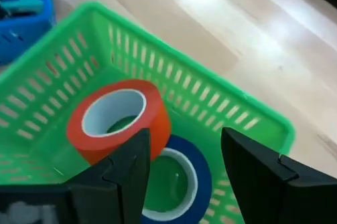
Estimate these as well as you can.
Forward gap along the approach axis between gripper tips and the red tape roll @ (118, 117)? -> 1.8 in
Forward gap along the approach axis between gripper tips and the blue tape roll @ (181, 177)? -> 1.3 in
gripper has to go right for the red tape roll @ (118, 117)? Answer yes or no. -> no
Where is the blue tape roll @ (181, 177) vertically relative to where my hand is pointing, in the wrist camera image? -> down: 2.0 in
